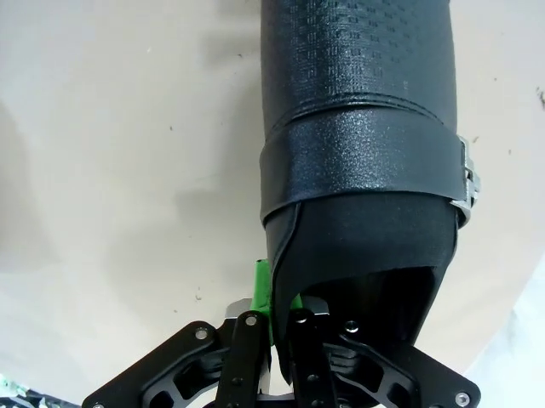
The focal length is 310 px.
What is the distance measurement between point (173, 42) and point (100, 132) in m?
0.07

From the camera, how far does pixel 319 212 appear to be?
83mm

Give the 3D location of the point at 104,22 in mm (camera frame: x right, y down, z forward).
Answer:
(-93, -110, 139)

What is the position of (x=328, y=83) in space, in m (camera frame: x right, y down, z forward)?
(0.018, -0.036, 0.082)

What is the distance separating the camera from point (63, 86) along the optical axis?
0.522 ft

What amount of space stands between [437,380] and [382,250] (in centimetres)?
4.2

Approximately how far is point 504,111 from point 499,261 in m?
0.10

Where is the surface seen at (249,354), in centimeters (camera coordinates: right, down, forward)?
(-0.4, 4.3, 8.8)

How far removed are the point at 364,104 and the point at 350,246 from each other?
0.04 metres

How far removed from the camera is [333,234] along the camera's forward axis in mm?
81

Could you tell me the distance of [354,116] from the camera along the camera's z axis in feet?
0.26

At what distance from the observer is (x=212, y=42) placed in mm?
141

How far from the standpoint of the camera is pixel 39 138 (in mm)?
179

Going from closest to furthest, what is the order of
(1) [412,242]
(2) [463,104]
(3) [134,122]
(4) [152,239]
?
(1) [412,242] → (2) [463,104] → (3) [134,122] → (4) [152,239]

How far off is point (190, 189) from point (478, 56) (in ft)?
0.60

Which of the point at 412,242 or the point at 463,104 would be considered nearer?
the point at 412,242

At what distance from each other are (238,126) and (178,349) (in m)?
0.11

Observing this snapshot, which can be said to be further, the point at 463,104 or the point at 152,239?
the point at 152,239

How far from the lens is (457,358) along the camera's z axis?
0.719 feet

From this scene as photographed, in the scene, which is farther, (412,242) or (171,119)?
(171,119)

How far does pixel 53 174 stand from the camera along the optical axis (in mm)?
190

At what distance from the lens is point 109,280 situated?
22.5 cm

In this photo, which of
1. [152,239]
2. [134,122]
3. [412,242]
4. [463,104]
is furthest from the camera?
[152,239]
